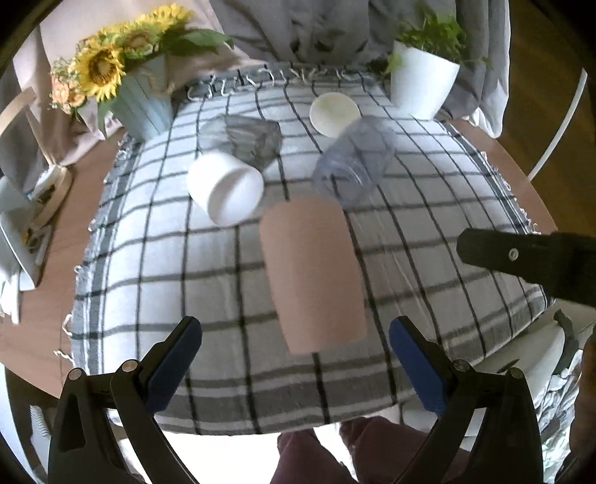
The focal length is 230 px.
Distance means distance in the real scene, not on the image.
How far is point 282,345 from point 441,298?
0.538ft

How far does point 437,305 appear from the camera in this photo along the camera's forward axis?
0.633 feet

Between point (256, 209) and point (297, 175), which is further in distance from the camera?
point (297, 175)

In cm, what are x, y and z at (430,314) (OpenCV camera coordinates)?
(13.2, 6.0, 18.9)

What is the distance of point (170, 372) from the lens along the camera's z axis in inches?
2.77

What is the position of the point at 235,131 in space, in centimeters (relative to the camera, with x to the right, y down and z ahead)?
(-7.1, -14.6, 24.0)

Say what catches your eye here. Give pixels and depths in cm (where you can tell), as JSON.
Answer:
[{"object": "white cup", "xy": [225, 188], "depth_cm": 20.8}, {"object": "paper cup", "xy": [335, 114], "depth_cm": 28.1}, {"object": "grey glass", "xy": [242, 138]}, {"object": "white plant pot", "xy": [423, 88], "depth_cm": 29.6}, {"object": "clear bluish tumbler", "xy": [354, 162]}, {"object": "pink cup", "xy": [313, 272], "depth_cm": 15.4}]

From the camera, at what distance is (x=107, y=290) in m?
0.204

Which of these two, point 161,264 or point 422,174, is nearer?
point 161,264

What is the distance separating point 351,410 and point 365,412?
0.53 inches

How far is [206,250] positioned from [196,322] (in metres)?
0.141

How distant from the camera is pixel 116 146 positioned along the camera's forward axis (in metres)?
0.362

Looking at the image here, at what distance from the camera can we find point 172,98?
37.6cm

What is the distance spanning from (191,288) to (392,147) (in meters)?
0.274

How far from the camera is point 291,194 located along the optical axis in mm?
259

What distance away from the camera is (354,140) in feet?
0.696

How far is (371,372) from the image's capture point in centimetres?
16.9

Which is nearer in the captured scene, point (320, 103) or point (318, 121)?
point (320, 103)
